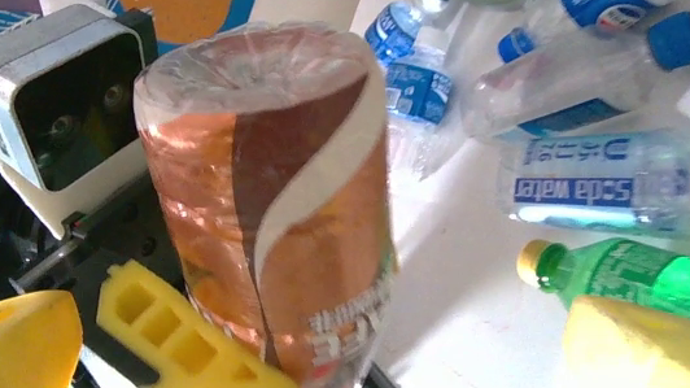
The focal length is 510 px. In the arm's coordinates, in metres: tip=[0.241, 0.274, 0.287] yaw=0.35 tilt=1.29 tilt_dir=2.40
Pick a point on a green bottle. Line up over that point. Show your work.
Green bottle: pixel (624, 269)
Going straight down, the gripper lands: right of the image
Error right in the image ≈ -0.053 m
Error up in the image ≈ 0.059 m
Image right, in the arm's axes = (cos(yaw), sin(yaw)) = (cos(0.35), sin(0.35)) = (0.939, 0.343)
Image up, in the arm's axes = (-sin(yaw), cos(yaw)) = (-0.343, 0.939)
Move = error right * image right + error up * image up = -0.053 * (0.939, 0.343) + 0.059 * (-0.343, 0.939) = (-0.070, 0.037) m
Goal = tip + move = (0.241, 0.274) + (-0.070, 0.037) = (0.171, 0.311) m
Distance to move = sqrt((-0.070)^2 + 0.037^2) = 0.079 m
Lined up before the move (within 0.02 m)? 0.079 >= 0.02, so no
